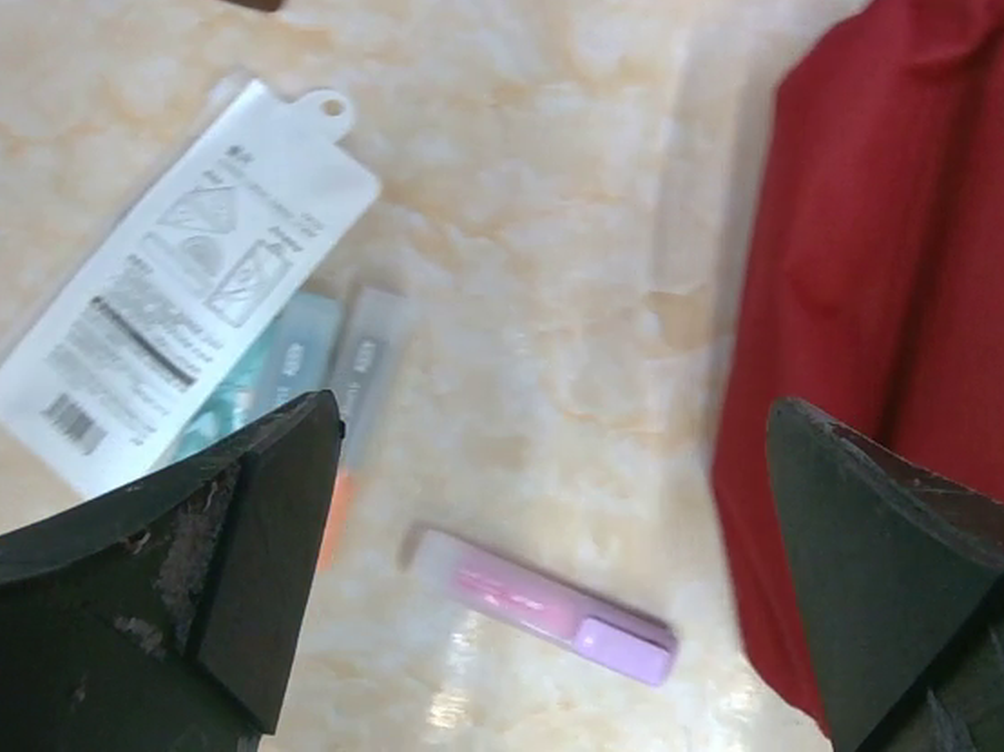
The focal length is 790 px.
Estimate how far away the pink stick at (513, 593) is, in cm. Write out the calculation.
Real size ≈ 11.9 cm
Edges: (414, 551), (674, 662)
Size in pixels = √((674 - 414)² + (662 - 551)²) = 283 px
Distance from the camera = focal length × real size / size in pixels = 790 × 11.9 / 283 = 33.2 cm
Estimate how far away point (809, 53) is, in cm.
29.2
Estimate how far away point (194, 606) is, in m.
0.090
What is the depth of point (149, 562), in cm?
8.0
